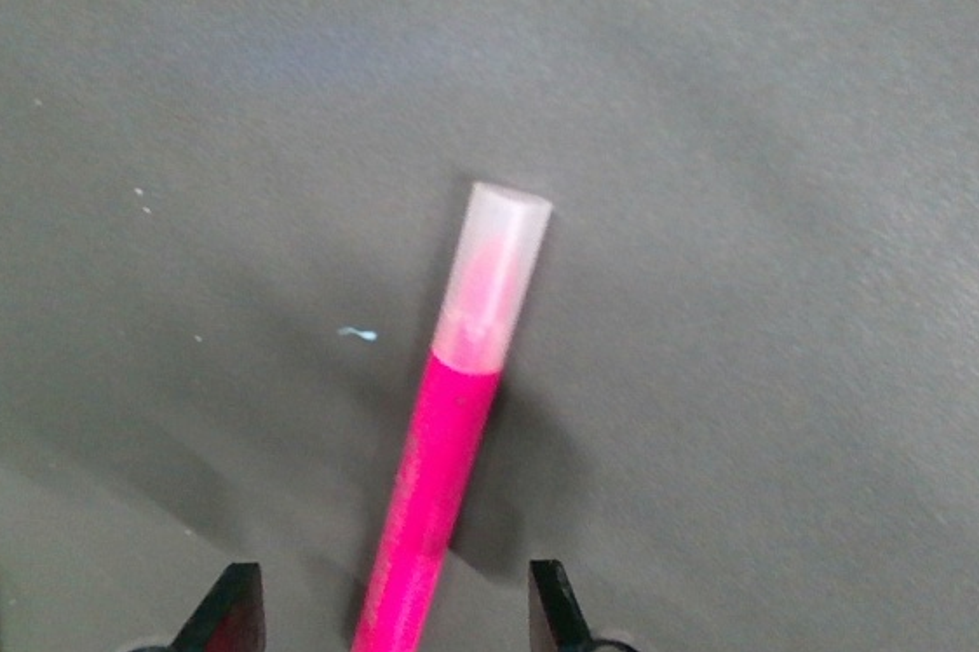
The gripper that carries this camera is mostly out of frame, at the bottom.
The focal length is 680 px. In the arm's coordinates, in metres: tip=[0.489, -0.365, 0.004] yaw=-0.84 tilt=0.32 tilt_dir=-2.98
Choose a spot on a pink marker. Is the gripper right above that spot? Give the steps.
Pink marker: pixel (506, 224)
Where the gripper would land: (396, 622)
Offset right in the image ≈ 0.025 m
Offset up in the image ≈ 0.096 m
Image right, in the arm's axes = (cos(yaw), sin(yaw)) = (cos(-0.84), sin(-0.84)) = (0.667, -0.745)
Image up, in the arm's axes = (-sin(yaw), cos(yaw)) = (0.745, 0.667)
Move = offset right * image right + offset up * image up = 0.025 * (0.667, -0.745) + 0.096 * (0.745, 0.667) = (0.088, 0.045) m
New position = tip + move = (0.489, -0.365) + (0.088, 0.045) = (0.577, -0.320) m
Length of the move = sqrt(0.088^2 + 0.045^2) = 0.099 m
Lined up (within 0.02 m)? 0.099 >= 0.02, so no
